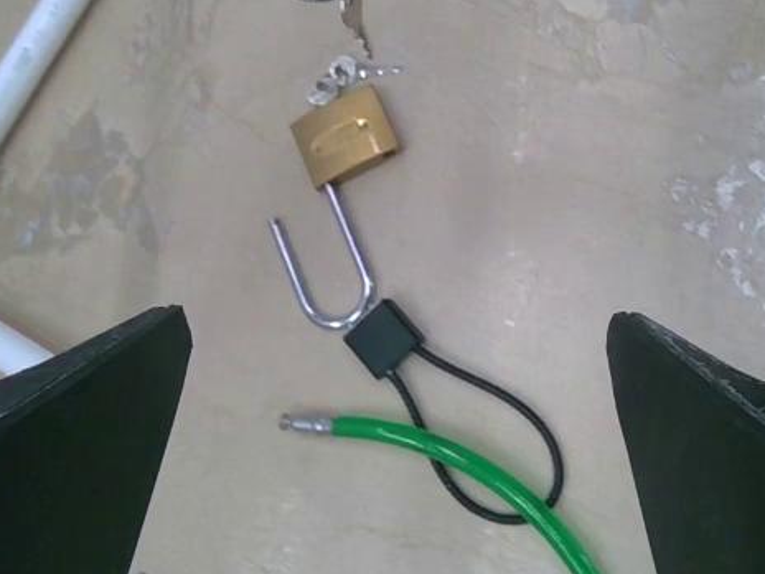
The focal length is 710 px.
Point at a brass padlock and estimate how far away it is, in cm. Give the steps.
Pixel: (347, 141)
Edges: (301, 159), (387, 116)
Apparent span = √((387 - 301)² + (159 - 116)²) = 96 px
Real span ≈ 5.7 cm
Depth = focal length · real span / apparent span = 710 · 5.7 / 96 = 42.2 cm
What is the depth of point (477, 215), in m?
0.407
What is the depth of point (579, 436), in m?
0.368
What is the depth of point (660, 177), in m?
0.392
